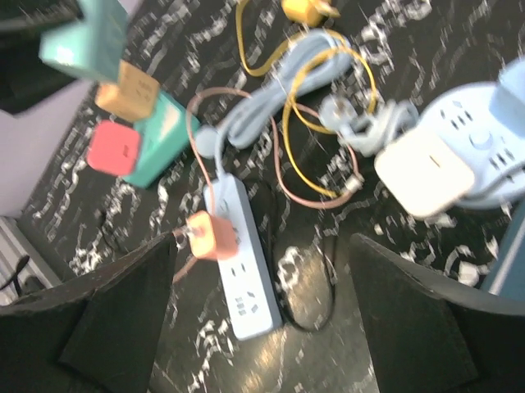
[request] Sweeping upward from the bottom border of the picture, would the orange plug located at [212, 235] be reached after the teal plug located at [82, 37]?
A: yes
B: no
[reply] B: no
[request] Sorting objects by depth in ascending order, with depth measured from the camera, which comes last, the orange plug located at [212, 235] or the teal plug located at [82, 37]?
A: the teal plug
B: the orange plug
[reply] B: the orange plug
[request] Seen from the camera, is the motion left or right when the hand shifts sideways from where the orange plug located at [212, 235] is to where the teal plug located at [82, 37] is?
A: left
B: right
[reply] A: left
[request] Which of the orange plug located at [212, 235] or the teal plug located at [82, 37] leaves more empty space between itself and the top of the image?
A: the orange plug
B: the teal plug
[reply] A: the orange plug
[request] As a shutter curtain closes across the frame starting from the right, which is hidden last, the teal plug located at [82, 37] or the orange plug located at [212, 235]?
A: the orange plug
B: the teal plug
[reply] B: the teal plug
